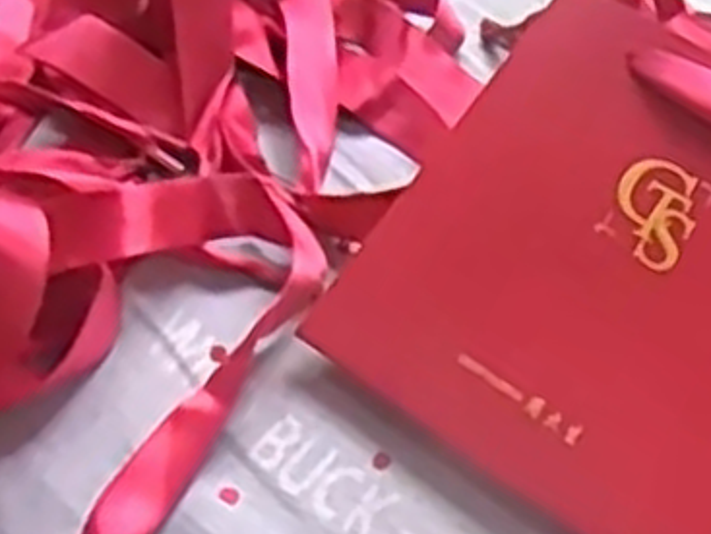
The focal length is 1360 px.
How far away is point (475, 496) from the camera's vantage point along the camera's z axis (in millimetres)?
385

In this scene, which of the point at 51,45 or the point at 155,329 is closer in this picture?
the point at 155,329

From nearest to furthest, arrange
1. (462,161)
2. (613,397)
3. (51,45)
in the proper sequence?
1. (613,397)
2. (462,161)
3. (51,45)

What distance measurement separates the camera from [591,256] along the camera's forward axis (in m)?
0.388

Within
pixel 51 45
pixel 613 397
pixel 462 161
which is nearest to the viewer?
pixel 613 397

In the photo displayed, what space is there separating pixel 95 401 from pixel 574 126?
16.0 centimetres

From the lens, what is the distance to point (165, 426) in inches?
15.81

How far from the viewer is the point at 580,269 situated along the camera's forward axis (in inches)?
15.25

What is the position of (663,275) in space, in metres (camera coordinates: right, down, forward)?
(0.087, 0.003, 0.381)

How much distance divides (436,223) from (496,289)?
0.029 m

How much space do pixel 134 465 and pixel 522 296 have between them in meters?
0.117

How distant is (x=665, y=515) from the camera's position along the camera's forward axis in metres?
0.359

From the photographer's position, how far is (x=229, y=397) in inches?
16.06

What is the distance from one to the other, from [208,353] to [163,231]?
40 millimetres

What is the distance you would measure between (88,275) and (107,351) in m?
0.028

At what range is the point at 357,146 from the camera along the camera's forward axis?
1.541 ft

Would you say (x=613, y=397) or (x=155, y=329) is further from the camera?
(x=155, y=329)

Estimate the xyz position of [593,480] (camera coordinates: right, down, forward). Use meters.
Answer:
(0.064, 0.058, 0.368)

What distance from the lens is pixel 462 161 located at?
1.354 ft

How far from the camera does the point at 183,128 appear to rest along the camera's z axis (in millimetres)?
463

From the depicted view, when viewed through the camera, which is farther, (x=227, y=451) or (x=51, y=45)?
(x=51, y=45)

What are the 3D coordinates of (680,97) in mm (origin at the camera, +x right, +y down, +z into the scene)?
(96, -50, 393)

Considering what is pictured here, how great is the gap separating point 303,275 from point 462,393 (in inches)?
2.47
